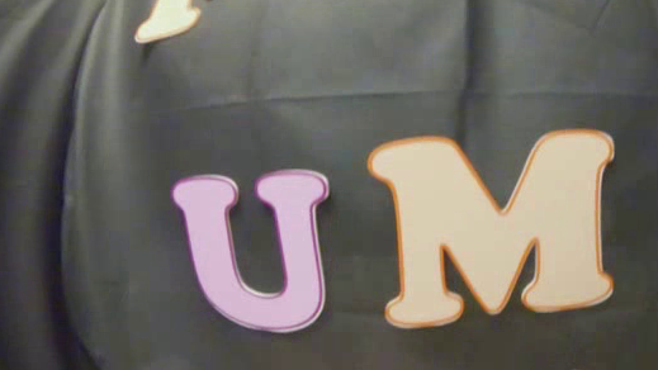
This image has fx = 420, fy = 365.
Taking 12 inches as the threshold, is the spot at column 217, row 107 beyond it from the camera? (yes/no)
Yes

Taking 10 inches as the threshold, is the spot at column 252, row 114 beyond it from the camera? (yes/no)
Yes

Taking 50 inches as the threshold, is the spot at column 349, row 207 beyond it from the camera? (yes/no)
No

